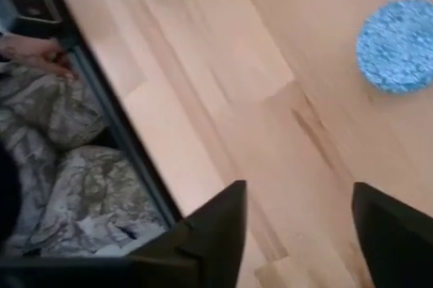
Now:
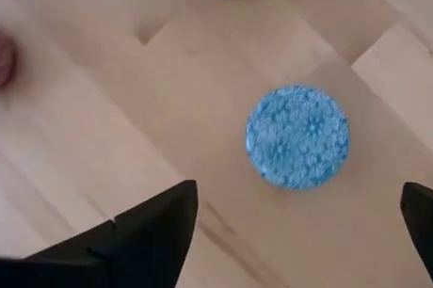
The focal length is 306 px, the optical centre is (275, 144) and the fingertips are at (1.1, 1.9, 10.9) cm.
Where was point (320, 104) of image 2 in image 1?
[432, 19]
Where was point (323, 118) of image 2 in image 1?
[431, 32]
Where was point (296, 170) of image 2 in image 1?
[395, 74]
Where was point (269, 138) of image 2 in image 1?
[378, 42]
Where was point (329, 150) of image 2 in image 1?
[430, 62]
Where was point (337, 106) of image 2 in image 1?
out of view
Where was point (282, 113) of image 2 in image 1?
[395, 22]
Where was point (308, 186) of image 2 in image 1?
[401, 90]
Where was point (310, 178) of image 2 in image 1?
[405, 83]
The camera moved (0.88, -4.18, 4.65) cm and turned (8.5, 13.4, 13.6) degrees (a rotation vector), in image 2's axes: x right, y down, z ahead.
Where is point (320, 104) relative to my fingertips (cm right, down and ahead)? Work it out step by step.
In image 1: (432, 19)
Lens distortion: small
Without the rotation = (432, 19) rotated by (-8.5, -13.4, -13.6) degrees = (321, 55)
Parallax in y = 55 - 104 = -49 px
Pixels from centre = 55 - 144 = -89 px
Depth = (focal length * move down - pixels from centre * move ahead) / parallax = (306 * (-4.18) - (-89) * 4.65) / (-49) = (-1279.08 - (-413.85)) / (-49) = -865.23 / (-49) = 17.7 cm
Right of the camera = (x - centre x) * depth / focal length = (320 - 275) * 17.7 / 306 = 2.6 cm
Down from the camera = (y - centre y) * depth / focal length = (104 - 144) * 17.7 / 306 = -2.3 cm
Offset = (right, down, depth) - fingertips = (2.6, -2.3, 17.7) - (1.1, 1.9, 10.9) = (1.5, -4.2, 6.8) cm
If I closed now, would that point be between the fingertips? no
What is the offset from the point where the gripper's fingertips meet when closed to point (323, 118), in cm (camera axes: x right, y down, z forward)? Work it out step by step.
In image 1: (431, 32)
Lens distortion: small
Without the rotation = (431, 32) rotated by (-8.5, -13.4, -13.6) degrees = (324, 66)
Parallax in y = 66 - 118 = -52 px
Pixels from centre = 66 - 144 = -78 px
Depth = (focal length * move down - pixels from centre * move ahead) / parallax = (306 * (-4.18) - (-78) * 4.65) / (-52) = (-1279.08 - (-362.7)) / (-52) = -916.38 / (-52) = 17.6 cm
Right of the camera = (x - centre x) * depth / focal length = (323 - 275) * 17.6 / 306 = 2.8 cm
Down from the camera = (y - centre y) * depth / focal length = (118 - 144) * 17.6 / 306 = -1.5 cm
Offset = (right, down, depth) - fingertips = (2.8, -1.5, 17.6) - (1.1, 1.9, 10.9) = (1.7, -3.4, 6.7) cm
If I closed now, would that point be between the fingertips? no
